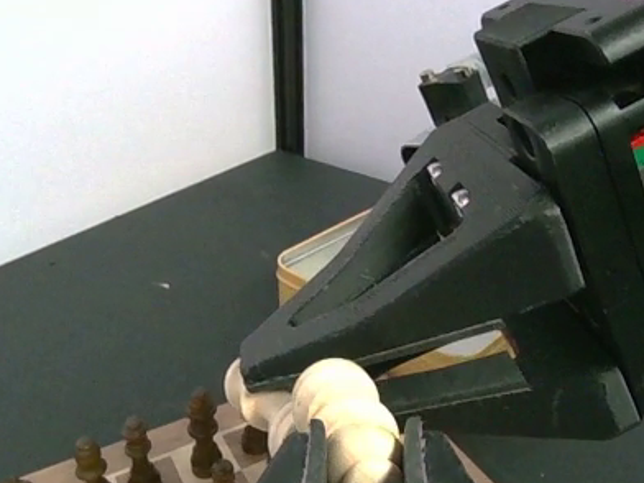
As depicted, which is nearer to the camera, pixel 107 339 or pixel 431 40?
pixel 107 339

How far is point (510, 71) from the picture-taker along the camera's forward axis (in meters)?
0.129

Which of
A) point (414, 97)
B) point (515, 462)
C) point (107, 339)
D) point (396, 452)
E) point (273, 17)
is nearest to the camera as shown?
point (396, 452)

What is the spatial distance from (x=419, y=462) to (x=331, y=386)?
3.6 cm

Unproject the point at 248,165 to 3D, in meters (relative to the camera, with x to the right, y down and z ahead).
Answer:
(-0.091, -0.096, 0.822)

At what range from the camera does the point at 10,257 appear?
64.6 cm

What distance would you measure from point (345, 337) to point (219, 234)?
1.748 ft

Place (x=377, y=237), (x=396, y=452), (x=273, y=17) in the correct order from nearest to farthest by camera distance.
(x=396, y=452) → (x=377, y=237) → (x=273, y=17)

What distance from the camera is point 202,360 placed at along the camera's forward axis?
0.480m

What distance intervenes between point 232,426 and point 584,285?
307 millimetres

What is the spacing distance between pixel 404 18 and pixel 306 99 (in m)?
0.195

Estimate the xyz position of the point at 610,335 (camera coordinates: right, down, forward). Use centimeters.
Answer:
(5.6, 1.8, 12.2)

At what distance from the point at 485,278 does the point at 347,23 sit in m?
0.724

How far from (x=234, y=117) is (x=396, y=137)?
20.7 cm

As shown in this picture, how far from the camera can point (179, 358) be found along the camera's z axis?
483mm

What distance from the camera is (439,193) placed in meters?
0.151

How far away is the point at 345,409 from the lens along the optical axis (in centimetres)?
10.0

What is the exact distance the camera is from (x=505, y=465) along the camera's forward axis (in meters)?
0.386

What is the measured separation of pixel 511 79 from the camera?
0.130 m

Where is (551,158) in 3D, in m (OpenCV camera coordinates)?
(0.039, -0.014, 0.106)

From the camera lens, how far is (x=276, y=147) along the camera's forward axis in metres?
0.906

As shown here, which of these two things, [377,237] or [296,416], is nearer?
[296,416]

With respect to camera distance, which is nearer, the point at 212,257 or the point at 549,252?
the point at 549,252
